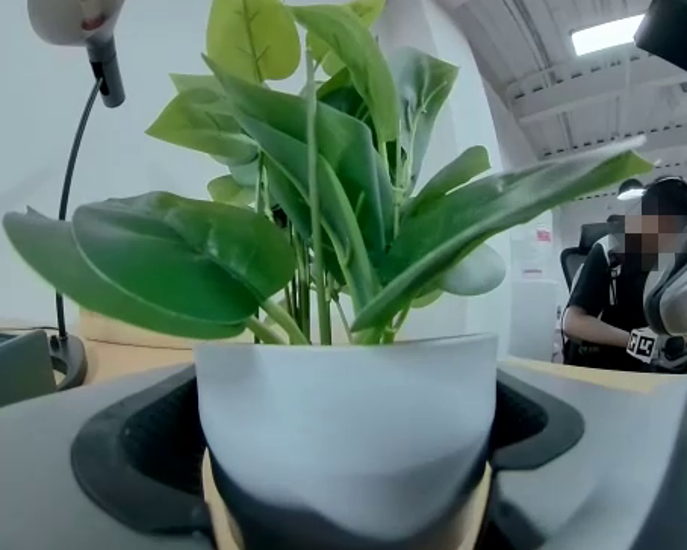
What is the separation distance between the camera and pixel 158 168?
0.397 meters

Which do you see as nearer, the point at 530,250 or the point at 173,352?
the point at 173,352

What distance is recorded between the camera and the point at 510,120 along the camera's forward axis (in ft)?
6.097

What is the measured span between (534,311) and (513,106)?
2600mm

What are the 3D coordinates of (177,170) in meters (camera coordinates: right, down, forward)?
(-0.381, -0.235, 0.423)

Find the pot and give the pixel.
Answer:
(345, 406)

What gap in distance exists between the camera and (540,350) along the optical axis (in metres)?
0.995

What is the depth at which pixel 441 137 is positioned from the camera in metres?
0.710

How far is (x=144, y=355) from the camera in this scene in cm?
26.6

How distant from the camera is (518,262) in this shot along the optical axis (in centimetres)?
111.5

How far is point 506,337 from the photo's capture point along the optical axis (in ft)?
2.926

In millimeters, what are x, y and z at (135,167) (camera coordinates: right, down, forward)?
(-462, -232, 367)

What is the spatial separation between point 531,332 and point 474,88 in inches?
52.21

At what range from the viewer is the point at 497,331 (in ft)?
2.679

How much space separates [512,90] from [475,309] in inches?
115.58

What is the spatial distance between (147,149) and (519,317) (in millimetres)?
1668
